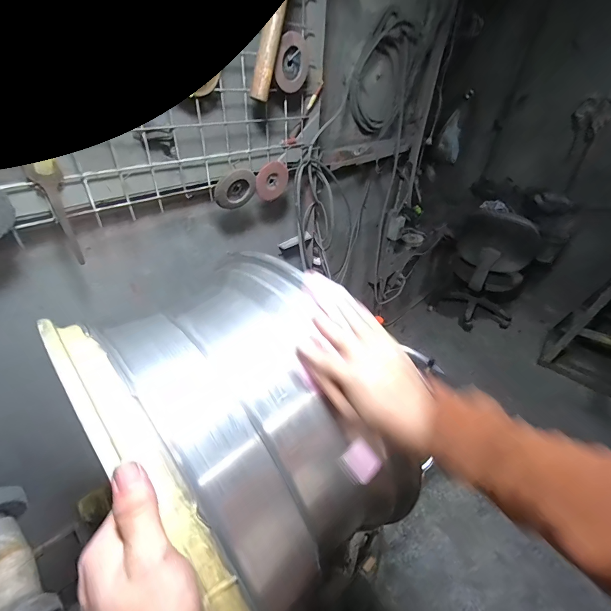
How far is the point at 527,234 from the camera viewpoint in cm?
149.4

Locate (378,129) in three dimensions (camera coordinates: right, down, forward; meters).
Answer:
(0.238, -0.575, 1.018)

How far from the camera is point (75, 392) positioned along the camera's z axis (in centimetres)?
22.5

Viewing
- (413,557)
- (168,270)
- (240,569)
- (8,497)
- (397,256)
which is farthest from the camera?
(397,256)

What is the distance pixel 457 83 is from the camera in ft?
5.026

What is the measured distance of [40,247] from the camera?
0.496 meters

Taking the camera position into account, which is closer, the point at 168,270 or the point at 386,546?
the point at 168,270

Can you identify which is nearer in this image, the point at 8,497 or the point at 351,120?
the point at 8,497

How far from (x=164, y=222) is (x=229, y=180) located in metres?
0.156

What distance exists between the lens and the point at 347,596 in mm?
925

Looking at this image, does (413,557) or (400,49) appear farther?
(413,557)

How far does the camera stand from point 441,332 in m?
1.835

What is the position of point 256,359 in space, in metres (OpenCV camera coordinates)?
(-0.049, 0.054, 0.314)

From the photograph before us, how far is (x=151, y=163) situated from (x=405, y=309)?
5.303 ft

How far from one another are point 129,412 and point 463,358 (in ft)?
6.117

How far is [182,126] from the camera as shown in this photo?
21.03 inches

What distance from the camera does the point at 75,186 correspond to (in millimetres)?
463

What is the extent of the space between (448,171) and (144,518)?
6.593ft

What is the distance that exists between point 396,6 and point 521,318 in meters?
1.501

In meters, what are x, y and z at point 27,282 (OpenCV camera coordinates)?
(-0.459, -0.038, 0.516)

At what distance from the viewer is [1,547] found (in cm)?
43.2

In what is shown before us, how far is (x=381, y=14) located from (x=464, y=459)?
1060 millimetres

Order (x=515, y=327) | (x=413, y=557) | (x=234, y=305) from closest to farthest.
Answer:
(x=234, y=305) → (x=413, y=557) → (x=515, y=327)
